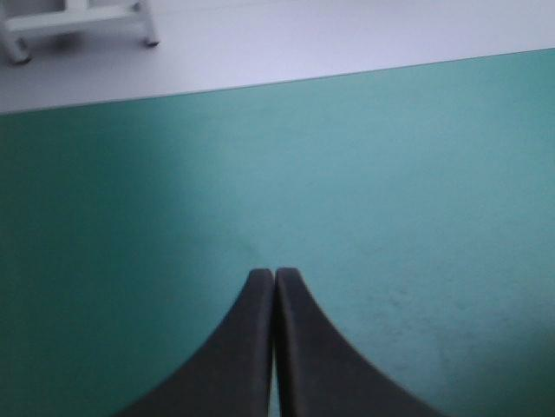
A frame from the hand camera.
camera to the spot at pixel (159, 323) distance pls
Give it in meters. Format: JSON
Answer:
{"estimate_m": 0.370}
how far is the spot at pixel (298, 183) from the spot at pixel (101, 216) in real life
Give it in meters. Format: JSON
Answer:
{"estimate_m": 0.207}
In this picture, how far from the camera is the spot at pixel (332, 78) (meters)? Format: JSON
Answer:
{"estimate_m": 0.579}
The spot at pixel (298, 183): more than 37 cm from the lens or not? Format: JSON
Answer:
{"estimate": true}
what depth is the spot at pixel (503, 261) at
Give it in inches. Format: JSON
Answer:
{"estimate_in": 16.2}
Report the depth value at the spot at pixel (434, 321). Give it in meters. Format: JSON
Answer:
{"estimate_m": 0.374}
